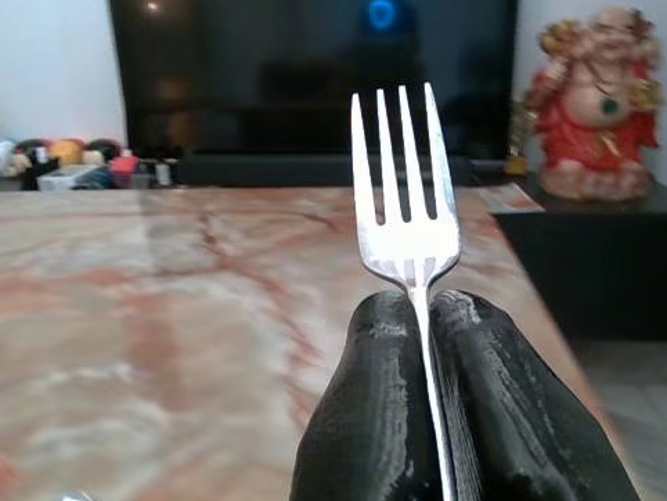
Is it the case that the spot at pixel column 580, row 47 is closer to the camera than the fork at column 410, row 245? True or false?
False
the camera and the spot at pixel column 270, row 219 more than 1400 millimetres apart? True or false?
False
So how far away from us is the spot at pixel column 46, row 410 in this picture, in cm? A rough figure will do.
36 centimetres
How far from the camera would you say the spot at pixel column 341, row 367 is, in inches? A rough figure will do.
3 inches
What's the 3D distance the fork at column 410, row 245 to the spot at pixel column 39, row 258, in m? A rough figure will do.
0.61 metres
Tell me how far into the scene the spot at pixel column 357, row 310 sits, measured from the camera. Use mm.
96 millimetres
